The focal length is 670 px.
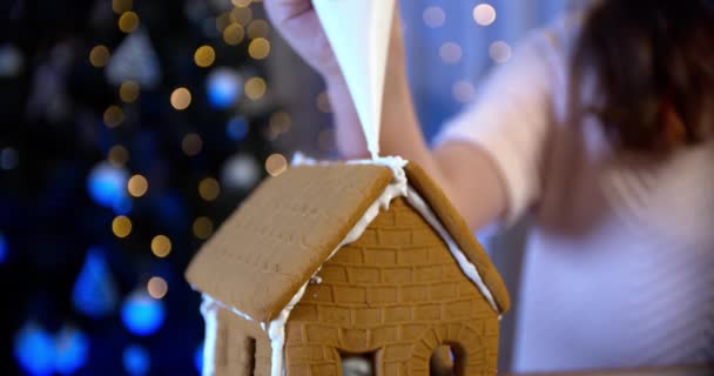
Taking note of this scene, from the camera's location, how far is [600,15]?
109cm

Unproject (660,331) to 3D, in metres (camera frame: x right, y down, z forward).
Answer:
(0.46, 0.22, 1.01)

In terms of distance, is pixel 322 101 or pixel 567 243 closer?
pixel 567 243

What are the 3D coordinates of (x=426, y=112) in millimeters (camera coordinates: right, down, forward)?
(221, -240, 2123)

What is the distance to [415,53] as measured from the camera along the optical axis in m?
2.10

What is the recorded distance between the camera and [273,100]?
1.72m

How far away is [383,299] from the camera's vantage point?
1.36 ft

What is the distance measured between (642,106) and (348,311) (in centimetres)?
77

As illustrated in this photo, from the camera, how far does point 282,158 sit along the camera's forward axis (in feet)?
5.53

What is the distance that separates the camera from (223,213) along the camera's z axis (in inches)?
62.6

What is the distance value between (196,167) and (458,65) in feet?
3.04

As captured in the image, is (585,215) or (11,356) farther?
(11,356)

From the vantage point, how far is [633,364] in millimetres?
1023

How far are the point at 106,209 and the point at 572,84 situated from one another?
3.58ft

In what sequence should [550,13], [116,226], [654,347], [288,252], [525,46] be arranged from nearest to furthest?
[288,252]
[654,347]
[525,46]
[116,226]
[550,13]

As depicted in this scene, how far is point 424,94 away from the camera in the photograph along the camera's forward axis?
6.99 feet

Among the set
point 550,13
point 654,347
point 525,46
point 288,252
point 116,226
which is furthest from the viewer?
point 550,13

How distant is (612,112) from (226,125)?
3.01 ft

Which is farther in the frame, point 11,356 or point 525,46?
point 11,356

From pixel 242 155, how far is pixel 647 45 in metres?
0.94

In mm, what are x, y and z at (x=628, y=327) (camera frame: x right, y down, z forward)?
(419, 215, 1035)

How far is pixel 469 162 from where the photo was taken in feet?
3.14

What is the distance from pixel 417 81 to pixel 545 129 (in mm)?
1026
